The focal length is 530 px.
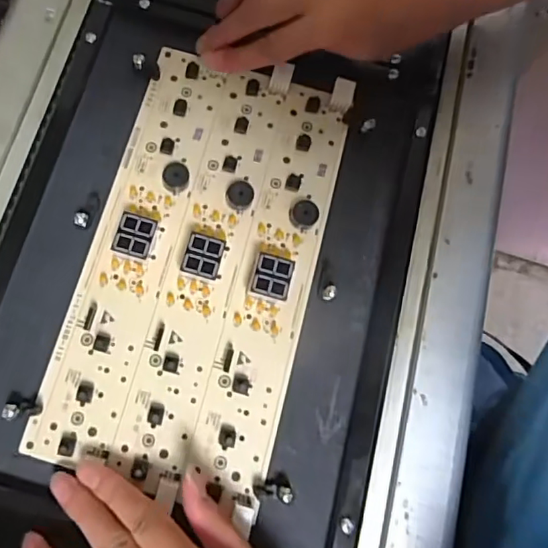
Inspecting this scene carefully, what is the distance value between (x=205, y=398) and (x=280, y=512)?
0.070 metres

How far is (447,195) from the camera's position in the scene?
0.336 metres

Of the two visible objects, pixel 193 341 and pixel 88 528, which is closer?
pixel 88 528

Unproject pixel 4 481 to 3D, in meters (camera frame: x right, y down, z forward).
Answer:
(-0.142, 0.108, 0.276)

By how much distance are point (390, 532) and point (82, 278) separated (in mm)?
214

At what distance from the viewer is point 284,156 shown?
332 mm

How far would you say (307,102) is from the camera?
0.337 metres

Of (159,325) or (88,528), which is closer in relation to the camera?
(88,528)

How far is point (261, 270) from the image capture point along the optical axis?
0.300 m

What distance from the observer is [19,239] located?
30.2 centimetres

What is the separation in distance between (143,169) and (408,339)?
18.6 cm

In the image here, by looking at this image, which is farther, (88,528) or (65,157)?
(65,157)

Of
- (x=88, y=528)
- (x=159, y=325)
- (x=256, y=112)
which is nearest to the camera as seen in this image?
(x=88, y=528)

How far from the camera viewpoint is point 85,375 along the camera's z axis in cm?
29.2

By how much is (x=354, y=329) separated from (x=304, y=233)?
0.064 meters

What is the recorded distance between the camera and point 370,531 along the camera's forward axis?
11.85 inches

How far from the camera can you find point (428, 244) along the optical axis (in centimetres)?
33.0

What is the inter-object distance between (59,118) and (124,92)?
0.046 meters

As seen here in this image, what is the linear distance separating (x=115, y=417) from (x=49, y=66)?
0.724 ft

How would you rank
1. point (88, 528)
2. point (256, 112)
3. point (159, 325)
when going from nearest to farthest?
1. point (88, 528)
2. point (159, 325)
3. point (256, 112)

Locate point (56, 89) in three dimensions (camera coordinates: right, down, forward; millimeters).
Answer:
(-142, -120, 316)

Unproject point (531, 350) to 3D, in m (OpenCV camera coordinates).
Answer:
(0.499, 0.141, 1.141)

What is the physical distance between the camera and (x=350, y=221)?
13.14 inches
